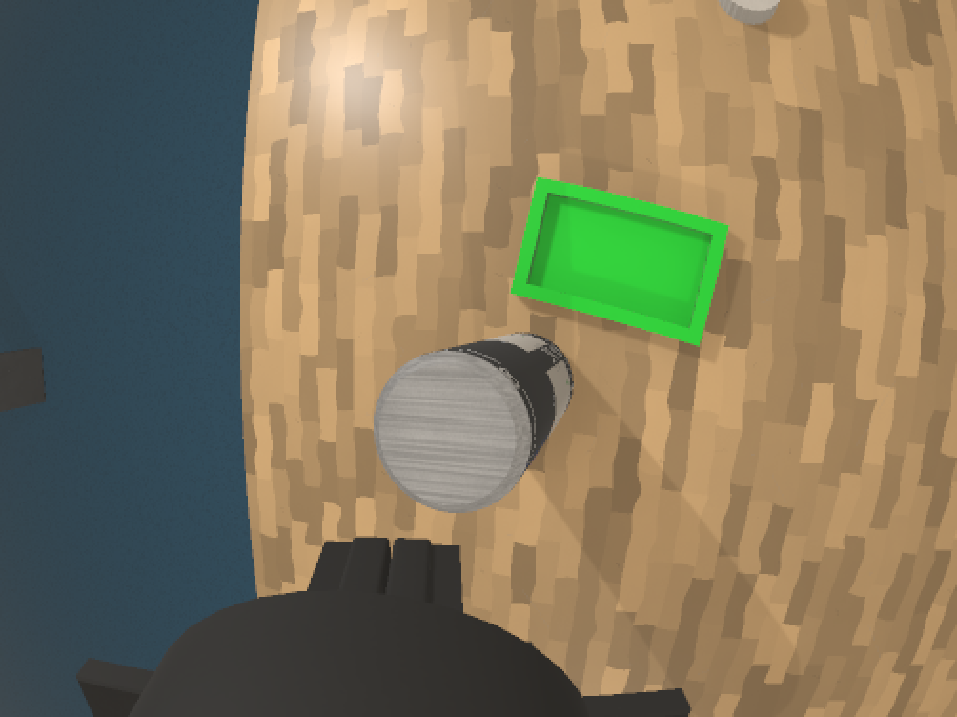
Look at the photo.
Operator: Distance the end effector must still advance to come level with the spot at pixel (910, 243)?
Robot: About 12.6 centimeters.
Operator: How far laterally do the gripper fingers have to travel to be aligned with the can at (471, 418)?
Robot: 2.0 centimeters right.
Operator: how far forward must the claw go to be level with the tray at (620, 258)
Robot: About 17.2 centimeters.
Operator: From the fingertips, how far forward (along the gripper axis) is the can at (471, 418)?
Robot: About 5.6 centimeters.
Operator: Is the tray at (620, 258) right of the gripper or left of it?
Robot: Right.
Operator: Would you say the spot at pixel (910, 243) is left or right of the gripper?
Robot: Right.
